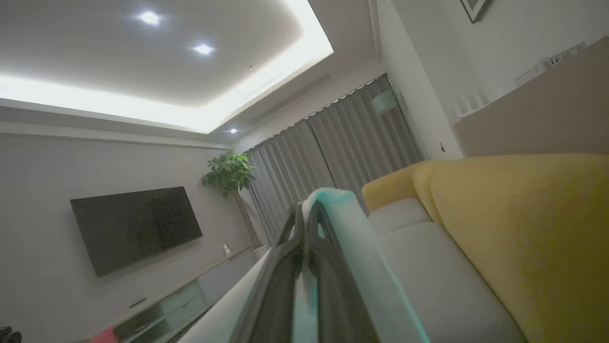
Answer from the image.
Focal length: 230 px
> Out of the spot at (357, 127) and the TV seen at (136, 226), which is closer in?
TV seen at (136, 226)
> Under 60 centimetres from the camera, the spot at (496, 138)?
No
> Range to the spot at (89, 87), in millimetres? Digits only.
2312
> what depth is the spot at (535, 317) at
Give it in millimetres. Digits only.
511
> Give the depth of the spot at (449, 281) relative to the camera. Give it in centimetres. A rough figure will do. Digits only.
81
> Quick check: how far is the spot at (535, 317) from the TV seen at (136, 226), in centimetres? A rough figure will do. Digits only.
301
